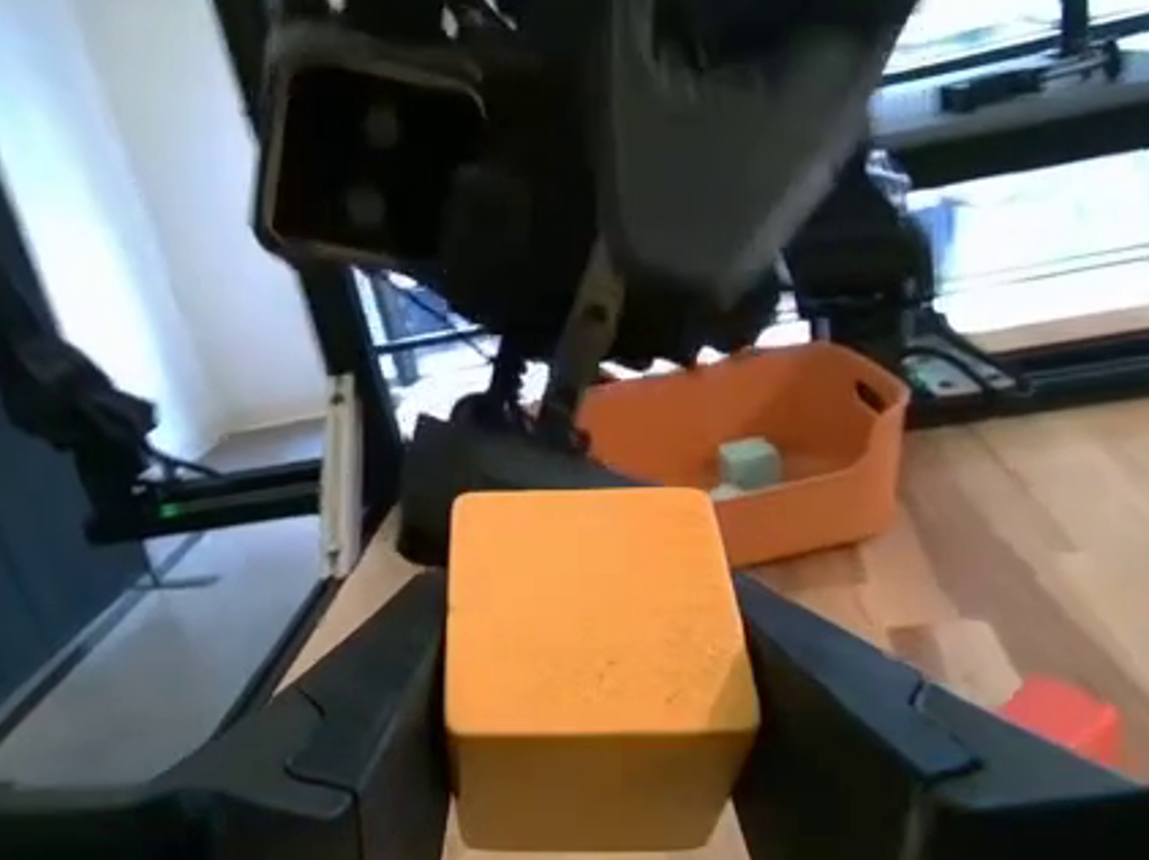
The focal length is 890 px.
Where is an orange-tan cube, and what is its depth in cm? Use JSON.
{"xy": [594, 670], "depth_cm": 8.3}
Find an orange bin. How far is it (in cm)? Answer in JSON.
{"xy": [807, 398], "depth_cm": 56.0}
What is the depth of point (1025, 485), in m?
0.50
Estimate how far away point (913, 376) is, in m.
0.61
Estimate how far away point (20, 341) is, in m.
0.64
